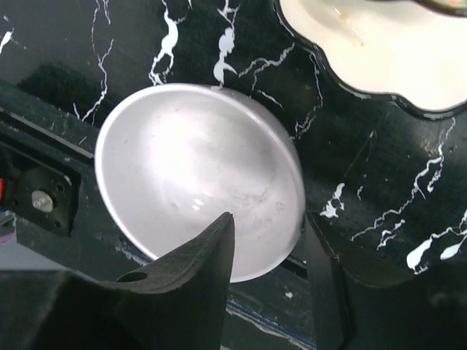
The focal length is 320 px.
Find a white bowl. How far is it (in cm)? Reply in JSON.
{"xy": [196, 160], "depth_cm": 18.1}
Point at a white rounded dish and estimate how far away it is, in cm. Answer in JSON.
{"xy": [415, 54], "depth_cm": 11.3}
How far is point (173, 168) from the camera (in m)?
0.183
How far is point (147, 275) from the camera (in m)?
0.075
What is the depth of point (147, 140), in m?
0.169
